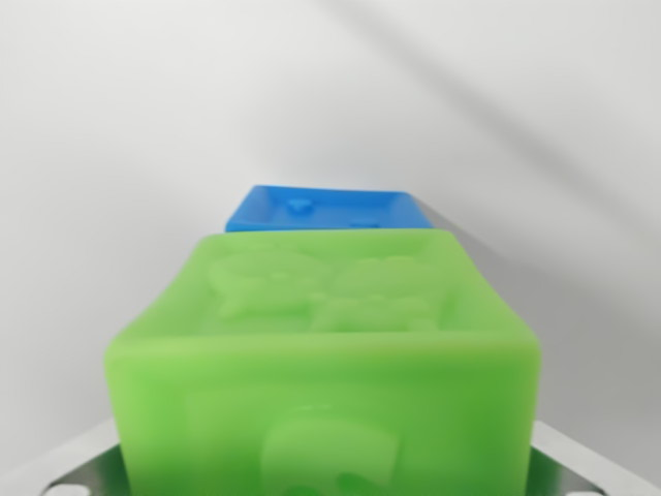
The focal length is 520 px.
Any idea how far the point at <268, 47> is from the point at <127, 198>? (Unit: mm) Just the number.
67

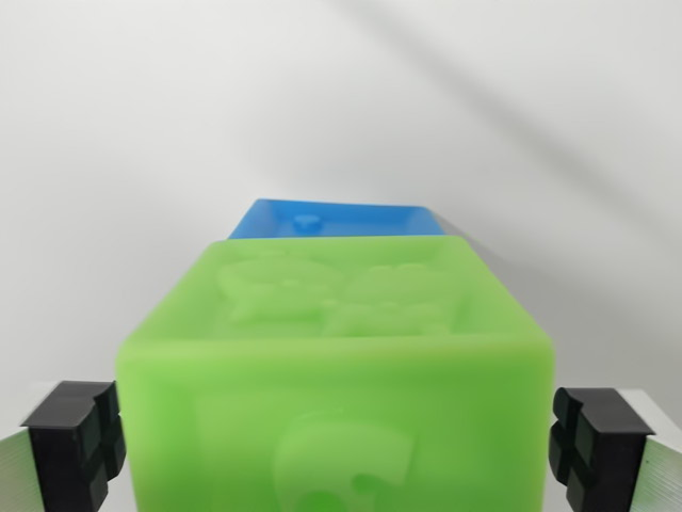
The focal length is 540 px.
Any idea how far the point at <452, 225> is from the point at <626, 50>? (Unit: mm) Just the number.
67

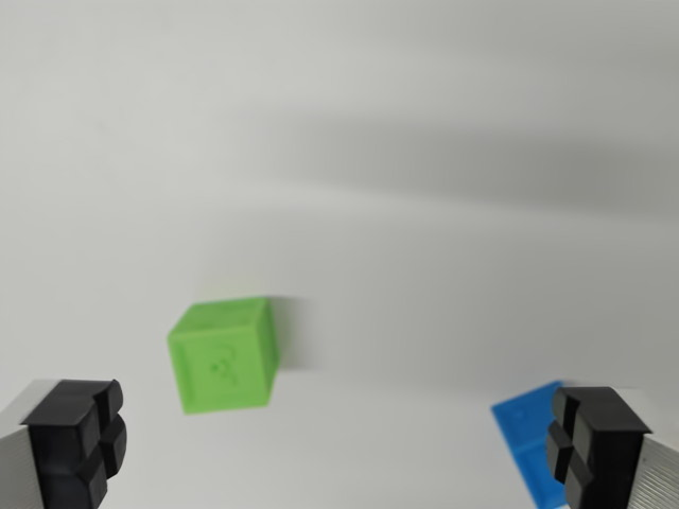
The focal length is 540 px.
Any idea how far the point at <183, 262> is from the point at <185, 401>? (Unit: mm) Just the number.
92

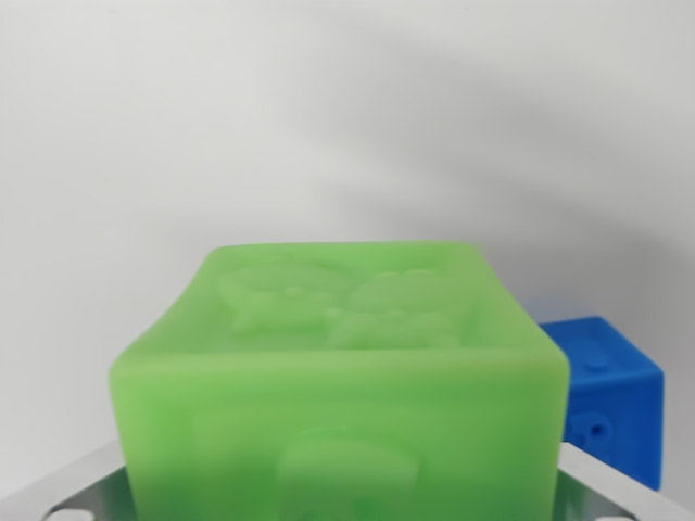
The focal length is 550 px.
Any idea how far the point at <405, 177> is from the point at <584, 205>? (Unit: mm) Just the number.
76

